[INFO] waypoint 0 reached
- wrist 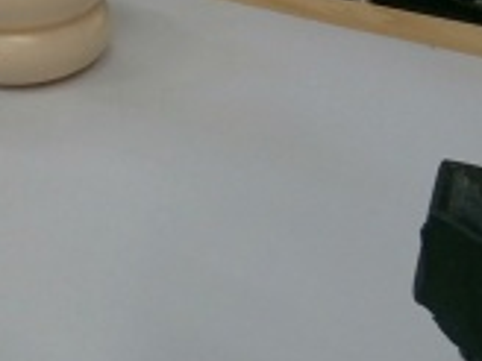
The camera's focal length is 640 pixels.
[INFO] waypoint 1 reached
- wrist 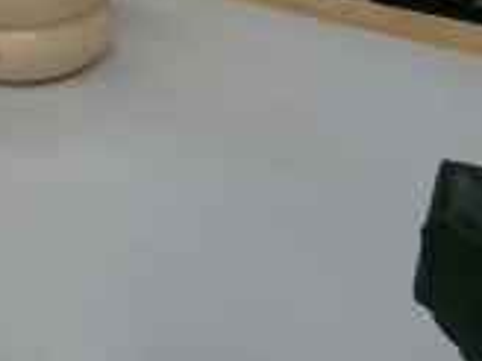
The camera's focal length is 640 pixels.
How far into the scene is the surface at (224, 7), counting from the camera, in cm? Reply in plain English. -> Depth: 42.7 cm.
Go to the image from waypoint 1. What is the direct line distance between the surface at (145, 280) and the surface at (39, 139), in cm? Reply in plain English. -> About 9.8 cm.
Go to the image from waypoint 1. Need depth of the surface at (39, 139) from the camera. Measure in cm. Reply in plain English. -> It's 28.5 cm away.
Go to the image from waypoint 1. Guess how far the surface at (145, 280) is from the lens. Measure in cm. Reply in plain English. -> Its depth is about 22.8 cm.
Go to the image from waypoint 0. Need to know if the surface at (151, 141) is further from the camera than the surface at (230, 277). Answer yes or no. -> yes
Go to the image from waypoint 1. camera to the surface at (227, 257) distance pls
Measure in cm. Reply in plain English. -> The surface at (227, 257) sits about 24.4 cm away.
